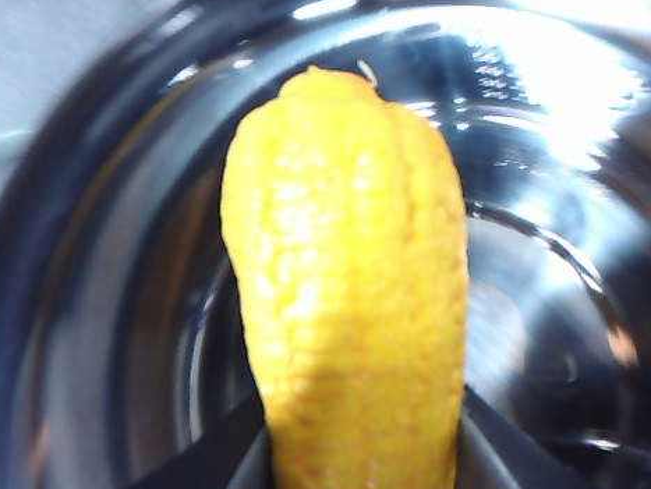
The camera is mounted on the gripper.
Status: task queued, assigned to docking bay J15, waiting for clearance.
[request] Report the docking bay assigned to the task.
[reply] Docking bay J15
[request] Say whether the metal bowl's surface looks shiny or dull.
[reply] Shiny
[request] Length of the straight line joining the steel bowl at x=614, y=291 and the spot at pixel x=480, y=227 (centimeters)?
[reply] 5 centimeters
[request] Distance of the steel bowl at x=614, y=291 from the lens (centimeters)?
[reply] 21 centimeters
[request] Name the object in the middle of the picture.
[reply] It is an ear of corn.
[request] What's the depth to the spot at pixel x=115, y=460 (centimeters)?
[reply] 20 centimeters
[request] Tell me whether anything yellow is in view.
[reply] Yes, there is something yellow in view.
